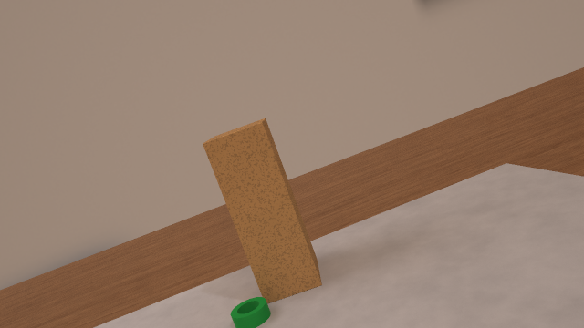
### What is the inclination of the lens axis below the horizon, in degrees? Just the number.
9

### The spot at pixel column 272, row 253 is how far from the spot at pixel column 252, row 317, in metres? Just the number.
0.09

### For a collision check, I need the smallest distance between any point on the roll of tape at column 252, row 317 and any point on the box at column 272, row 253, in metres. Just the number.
0.01

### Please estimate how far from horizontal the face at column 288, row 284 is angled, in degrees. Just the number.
90

